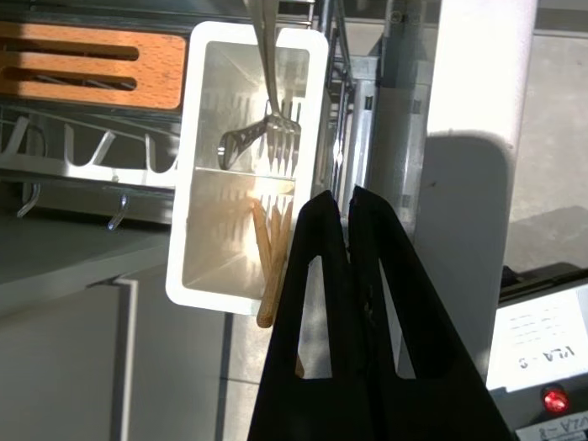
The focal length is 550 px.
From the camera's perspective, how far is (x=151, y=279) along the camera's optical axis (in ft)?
1.845

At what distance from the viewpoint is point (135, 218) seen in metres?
0.711

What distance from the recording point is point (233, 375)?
3.039 feet

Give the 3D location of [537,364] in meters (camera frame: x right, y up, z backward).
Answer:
(0.274, -0.162, -0.605)

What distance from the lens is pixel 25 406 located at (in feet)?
1.203

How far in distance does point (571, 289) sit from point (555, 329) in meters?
0.048

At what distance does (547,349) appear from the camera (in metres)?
0.603

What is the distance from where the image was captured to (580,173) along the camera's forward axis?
82.3cm

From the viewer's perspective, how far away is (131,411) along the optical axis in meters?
0.521

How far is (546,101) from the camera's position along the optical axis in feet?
2.722

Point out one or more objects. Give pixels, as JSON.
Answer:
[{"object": "fork", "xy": [282, 124]}]

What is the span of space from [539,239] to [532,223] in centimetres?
2.6

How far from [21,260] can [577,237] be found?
2.483 ft

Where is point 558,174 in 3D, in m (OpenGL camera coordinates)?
(0.403, 0.070, -0.830)

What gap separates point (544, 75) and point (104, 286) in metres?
0.706
